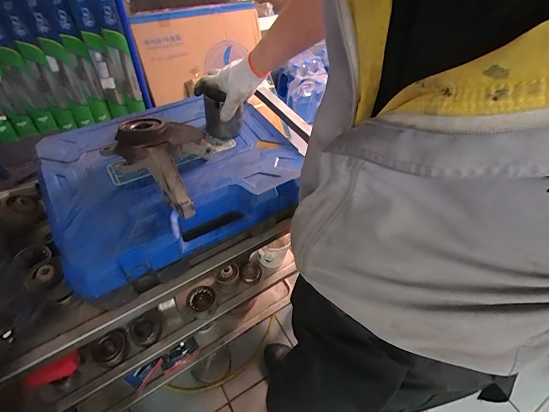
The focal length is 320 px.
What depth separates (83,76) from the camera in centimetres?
139.4

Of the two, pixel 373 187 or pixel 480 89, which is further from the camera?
pixel 373 187

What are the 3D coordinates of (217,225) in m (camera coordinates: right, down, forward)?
(-0.116, 0.039, 0.642)

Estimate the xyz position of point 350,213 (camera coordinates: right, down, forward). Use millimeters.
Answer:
(72, 7, 299)

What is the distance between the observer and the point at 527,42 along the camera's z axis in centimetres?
11.1

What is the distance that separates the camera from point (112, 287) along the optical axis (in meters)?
0.550

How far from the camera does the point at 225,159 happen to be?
70.6 centimetres

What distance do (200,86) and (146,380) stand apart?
36.88 inches

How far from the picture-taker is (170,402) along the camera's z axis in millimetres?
1148

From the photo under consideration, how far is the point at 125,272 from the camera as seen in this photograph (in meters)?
0.549

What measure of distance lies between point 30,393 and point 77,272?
0.485 meters

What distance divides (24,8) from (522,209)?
5.421 ft

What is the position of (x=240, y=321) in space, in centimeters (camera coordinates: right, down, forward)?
(-12.5, 42.5, 116.1)

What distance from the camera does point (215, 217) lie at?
650mm

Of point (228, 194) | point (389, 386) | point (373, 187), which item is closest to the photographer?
point (373, 187)

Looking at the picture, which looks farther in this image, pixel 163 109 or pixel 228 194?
pixel 163 109

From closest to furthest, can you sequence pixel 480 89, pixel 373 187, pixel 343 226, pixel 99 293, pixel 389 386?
1. pixel 480 89
2. pixel 373 187
3. pixel 343 226
4. pixel 389 386
5. pixel 99 293

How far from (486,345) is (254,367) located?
1.094 metres

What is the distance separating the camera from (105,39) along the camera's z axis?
1.298 metres

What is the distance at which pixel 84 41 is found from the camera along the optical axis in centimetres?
127.6

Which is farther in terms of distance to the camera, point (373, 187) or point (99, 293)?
point (99, 293)

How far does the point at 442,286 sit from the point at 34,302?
0.692 metres

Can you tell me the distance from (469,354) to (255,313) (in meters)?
0.945
